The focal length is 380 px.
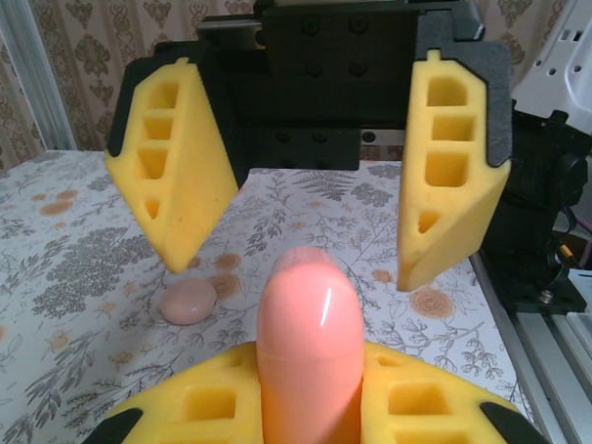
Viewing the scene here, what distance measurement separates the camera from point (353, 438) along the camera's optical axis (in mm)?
69

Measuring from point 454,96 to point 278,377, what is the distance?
0.088 meters

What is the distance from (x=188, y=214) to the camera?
0.387 feet

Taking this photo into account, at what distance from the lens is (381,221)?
478 mm

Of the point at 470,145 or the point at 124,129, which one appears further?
the point at 124,129

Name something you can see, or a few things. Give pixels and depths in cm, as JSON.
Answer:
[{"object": "charging case", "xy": [309, 350], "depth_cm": 6.5}]

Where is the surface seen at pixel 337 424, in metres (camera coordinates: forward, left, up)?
(0.067, -0.007, -0.036)

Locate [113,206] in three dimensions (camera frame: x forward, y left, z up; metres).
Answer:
(0.528, 0.251, 0.021)

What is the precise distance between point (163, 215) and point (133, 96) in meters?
0.045

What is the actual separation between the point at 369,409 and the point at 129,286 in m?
0.368

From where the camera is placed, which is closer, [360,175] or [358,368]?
[358,368]

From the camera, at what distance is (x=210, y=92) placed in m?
0.134

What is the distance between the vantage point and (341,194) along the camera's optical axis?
1.780 feet

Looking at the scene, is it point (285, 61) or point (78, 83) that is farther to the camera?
point (78, 83)

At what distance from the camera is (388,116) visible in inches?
5.93

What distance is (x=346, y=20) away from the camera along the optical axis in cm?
12.4

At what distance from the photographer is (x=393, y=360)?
0.078 metres

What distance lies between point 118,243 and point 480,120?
43.7 centimetres
